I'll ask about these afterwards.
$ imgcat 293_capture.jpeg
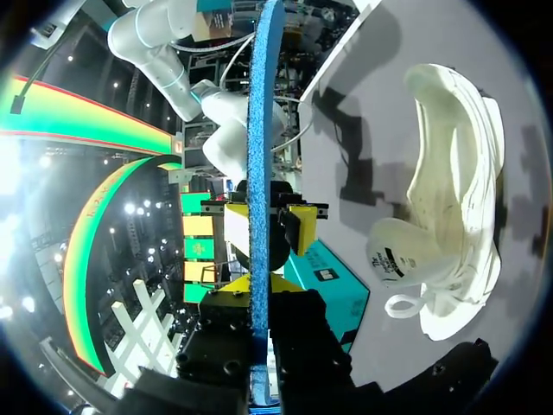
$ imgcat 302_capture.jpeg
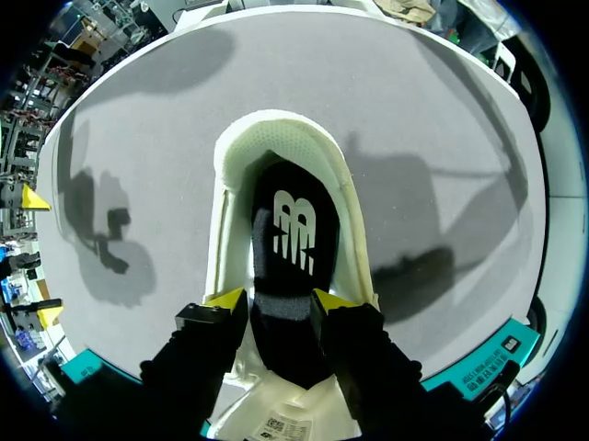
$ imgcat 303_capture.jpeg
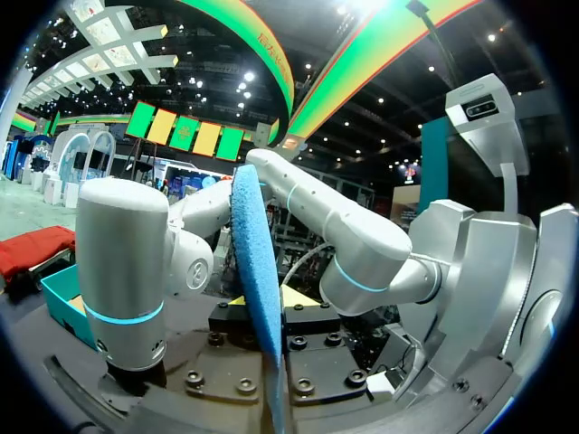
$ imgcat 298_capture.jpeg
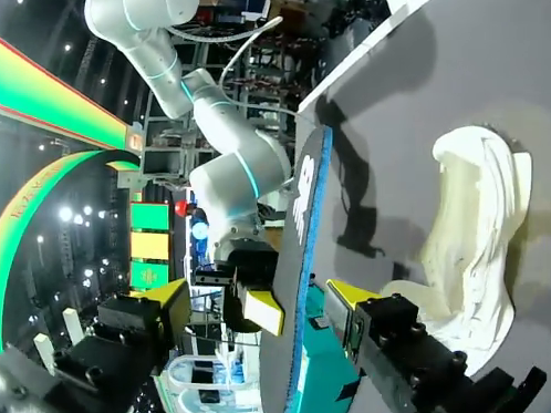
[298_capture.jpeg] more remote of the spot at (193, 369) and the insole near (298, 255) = the spot at (193, 369)
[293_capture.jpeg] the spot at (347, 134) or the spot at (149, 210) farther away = the spot at (149, 210)
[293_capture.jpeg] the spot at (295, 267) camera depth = 0.48 meters
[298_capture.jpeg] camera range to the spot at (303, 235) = 0.14 meters
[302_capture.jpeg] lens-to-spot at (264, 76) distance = 0.17 meters
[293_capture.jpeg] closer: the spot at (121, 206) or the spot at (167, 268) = the spot at (121, 206)
